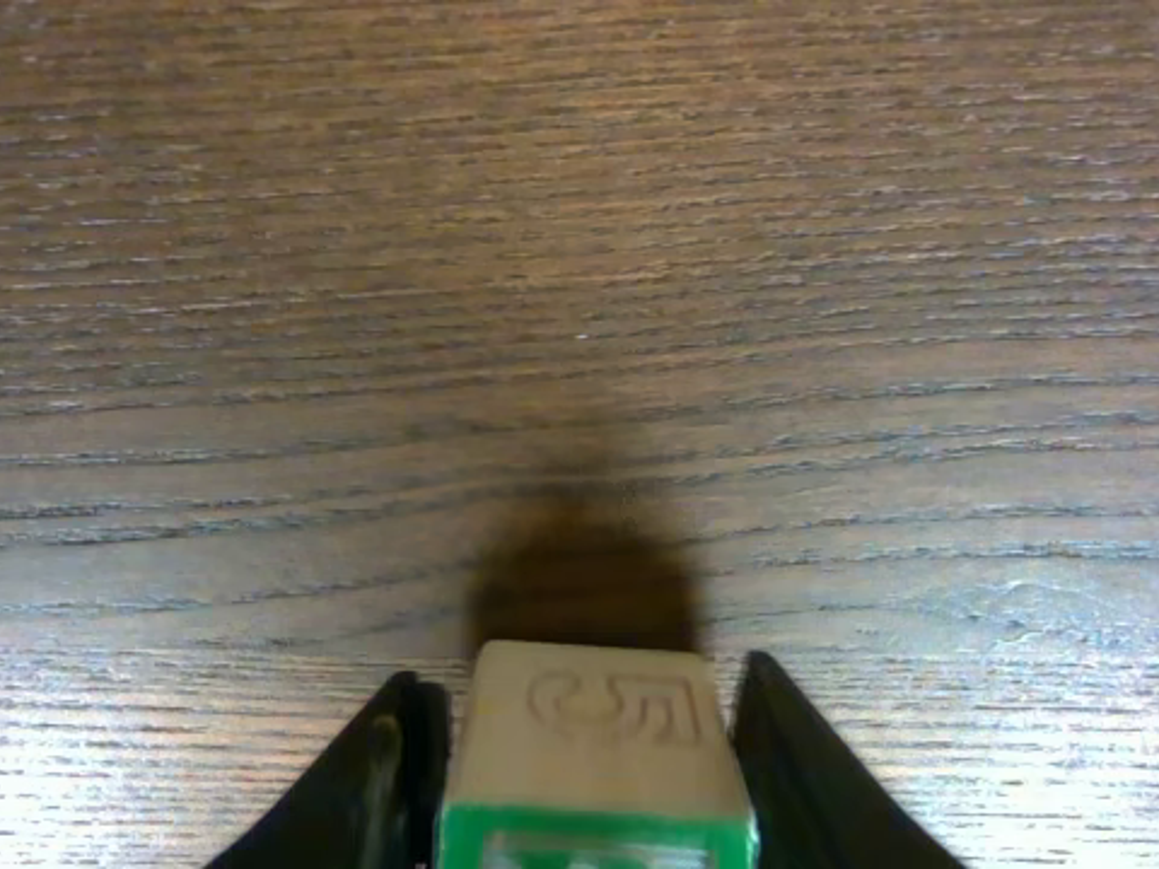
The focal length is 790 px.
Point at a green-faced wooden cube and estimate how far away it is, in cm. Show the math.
Pixel: (595, 785)
Edges: (457, 755), (730, 755)
Span in the image = 730 - 457 = 273 px
Actual span ≈ 2.8 cm
Depth = focal length × actual span / span in the image = 790 × 2.8 / 273 = 8.1 cm
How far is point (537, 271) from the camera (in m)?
0.096
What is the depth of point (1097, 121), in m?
0.091
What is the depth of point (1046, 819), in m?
0.110
